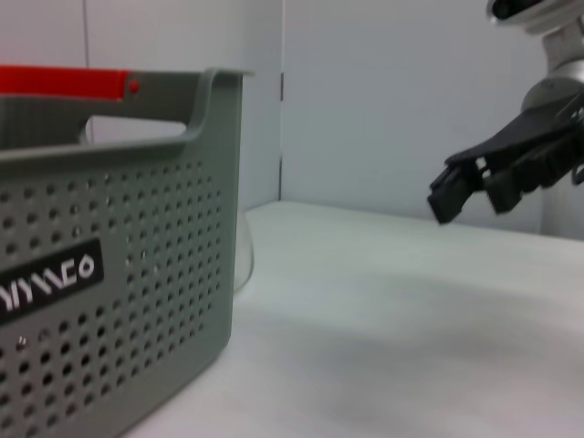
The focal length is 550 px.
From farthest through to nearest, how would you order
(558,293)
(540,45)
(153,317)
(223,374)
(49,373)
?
(540,45)
(558,293)
(223,374)
(153,317)
(49,373)

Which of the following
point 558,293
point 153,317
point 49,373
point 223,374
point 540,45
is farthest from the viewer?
point 540,45

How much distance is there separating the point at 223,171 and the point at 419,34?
53.9 cm

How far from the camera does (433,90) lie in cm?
78.1

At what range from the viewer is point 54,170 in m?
0.226

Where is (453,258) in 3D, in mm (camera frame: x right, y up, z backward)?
(187, -40, -620)

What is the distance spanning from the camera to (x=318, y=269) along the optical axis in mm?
572

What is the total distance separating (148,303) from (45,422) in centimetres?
7.3

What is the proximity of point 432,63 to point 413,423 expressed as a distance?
582 millimetres

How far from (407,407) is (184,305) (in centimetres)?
14.5

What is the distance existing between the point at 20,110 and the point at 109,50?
5.52 inches

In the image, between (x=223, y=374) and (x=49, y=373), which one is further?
(x=223, y=374)

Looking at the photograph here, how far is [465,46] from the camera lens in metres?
0.752

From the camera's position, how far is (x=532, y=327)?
448mm

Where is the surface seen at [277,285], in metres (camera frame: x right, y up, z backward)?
(-0.007, -0.060, -0.527)

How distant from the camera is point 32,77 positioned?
46.5 centimetres

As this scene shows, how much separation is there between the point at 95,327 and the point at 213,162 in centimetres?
11.8

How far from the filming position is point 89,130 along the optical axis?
560mm

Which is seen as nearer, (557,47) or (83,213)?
(83,213)

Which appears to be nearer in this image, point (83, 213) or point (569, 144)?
point (83, 213)

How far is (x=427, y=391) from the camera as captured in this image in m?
0.351

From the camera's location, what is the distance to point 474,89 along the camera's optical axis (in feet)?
2.490

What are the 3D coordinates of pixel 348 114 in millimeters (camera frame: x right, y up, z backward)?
(94, 164, -842)
